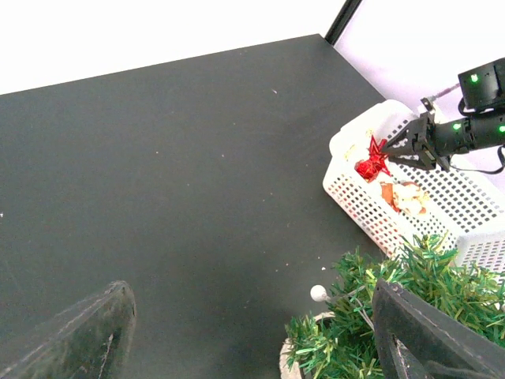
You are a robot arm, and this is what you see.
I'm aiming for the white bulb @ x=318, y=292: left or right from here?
Right
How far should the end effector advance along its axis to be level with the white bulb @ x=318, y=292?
About 16.0 cm
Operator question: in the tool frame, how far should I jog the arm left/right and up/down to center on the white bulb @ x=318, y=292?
Right by 6.1 cm, then down by 15.0 cm
